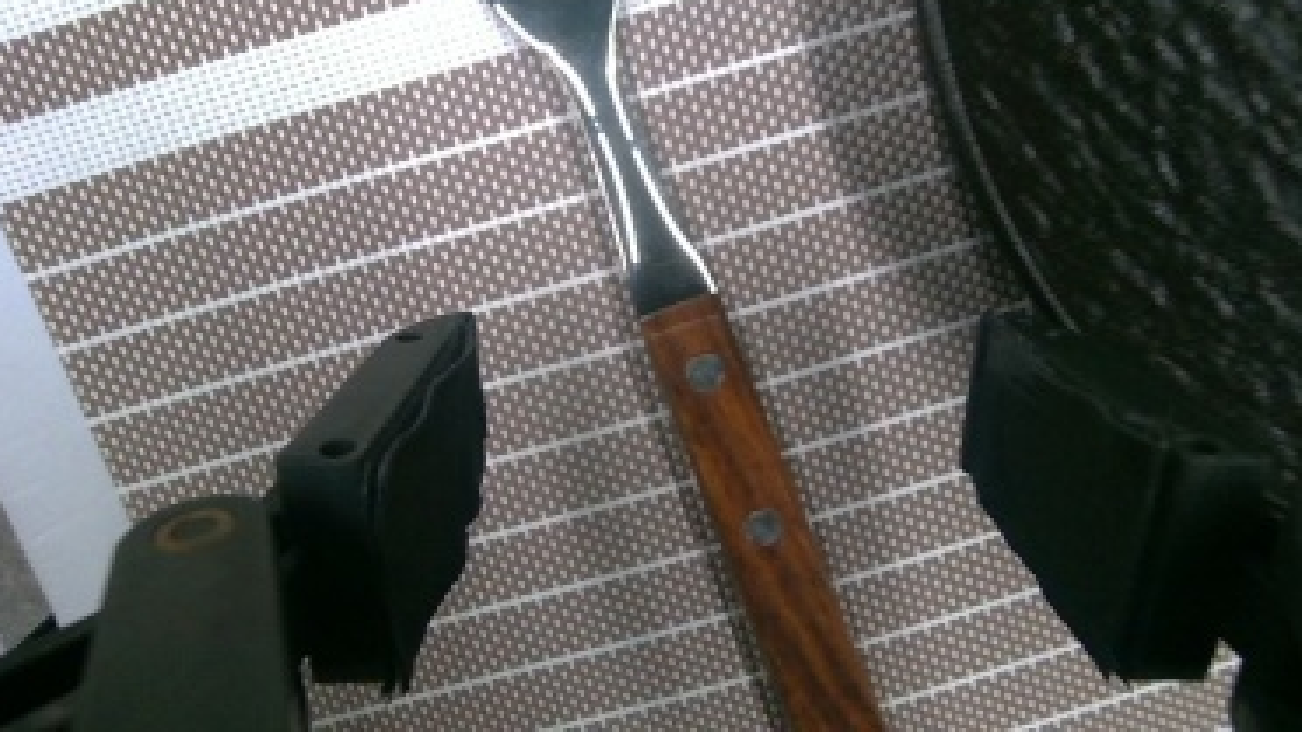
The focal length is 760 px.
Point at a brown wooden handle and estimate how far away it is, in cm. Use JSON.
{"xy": [813, 667], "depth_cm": 12.4}
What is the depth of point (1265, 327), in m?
0.116
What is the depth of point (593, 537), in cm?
13.6
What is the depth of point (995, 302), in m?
0.130
